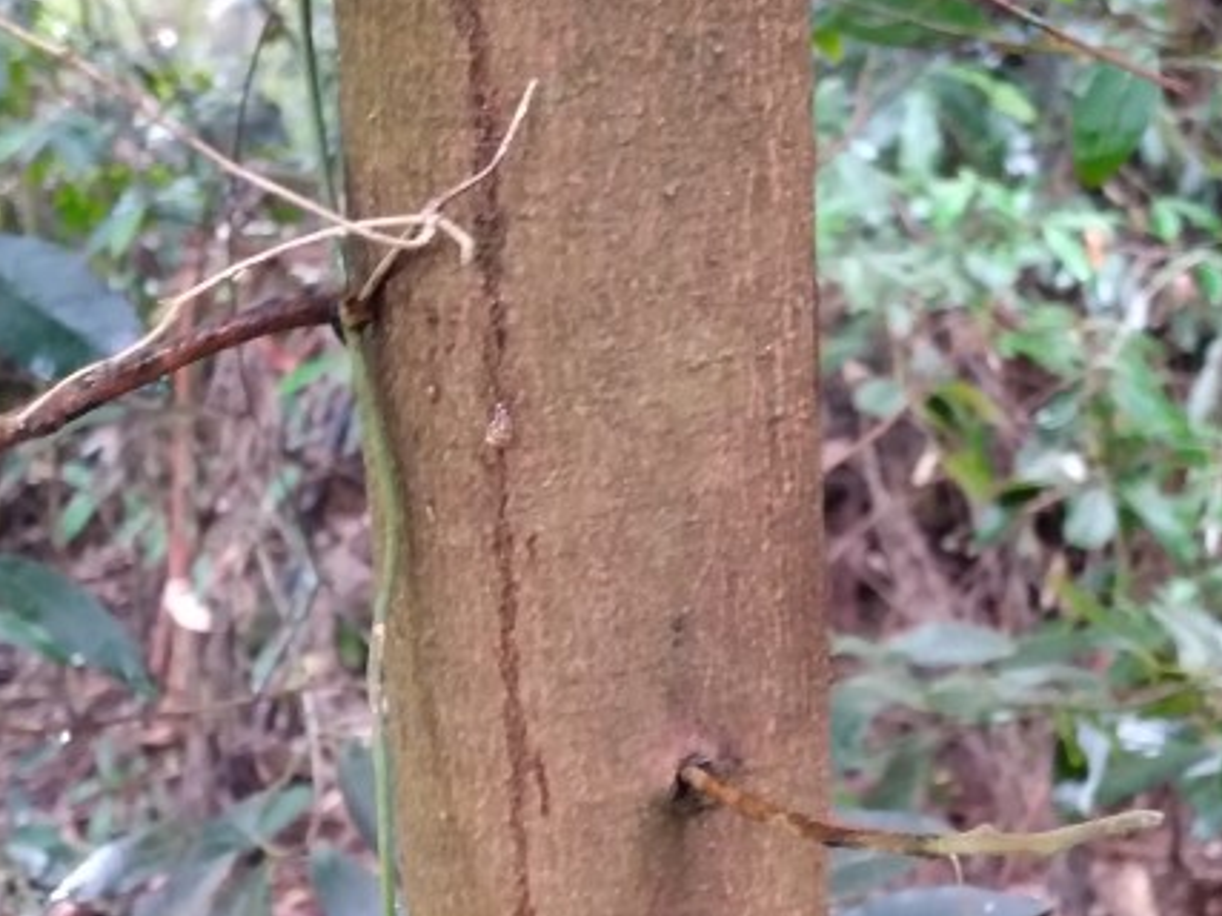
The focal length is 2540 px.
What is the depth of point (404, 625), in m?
0.746
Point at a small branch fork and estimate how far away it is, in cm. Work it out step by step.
Location: (908, 840)
Edge pixels: (679, 782), (1154, 828)
Size in the image = √((1154 - 679)² + (828 - 782)²) = 477 px
True size ≈ 13.4 cm
Distance = focal length · true size / size in the image = 2540 · 13.4 / 477 = 71.4 cm
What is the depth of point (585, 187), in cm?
70.4
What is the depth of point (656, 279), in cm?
71.4
